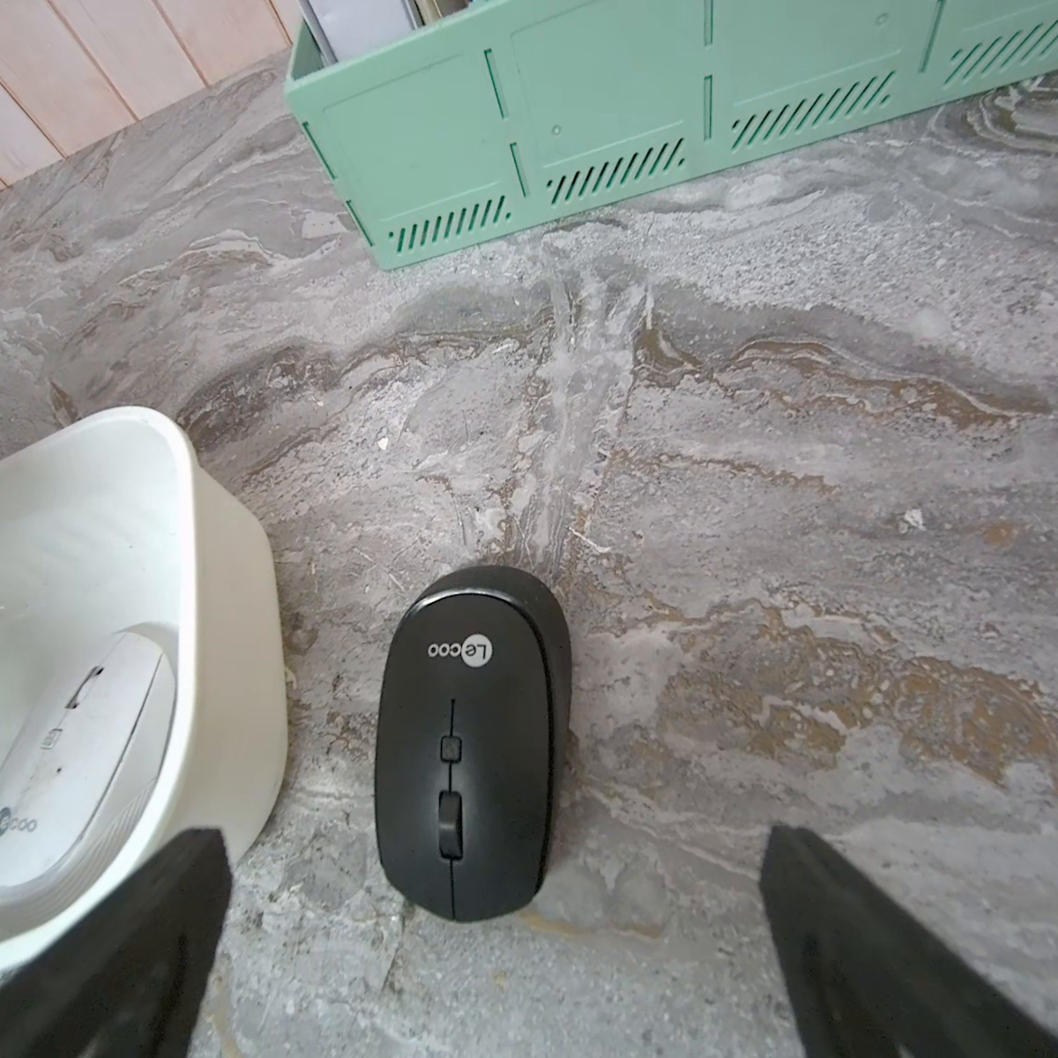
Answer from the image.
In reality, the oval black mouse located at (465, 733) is 5.8 centimetres wide.
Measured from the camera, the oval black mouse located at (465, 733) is 17.4 centimetres away.
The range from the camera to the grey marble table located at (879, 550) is 18.5 centimetres.
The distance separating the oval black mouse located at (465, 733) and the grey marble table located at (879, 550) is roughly 13.9 centimetres.
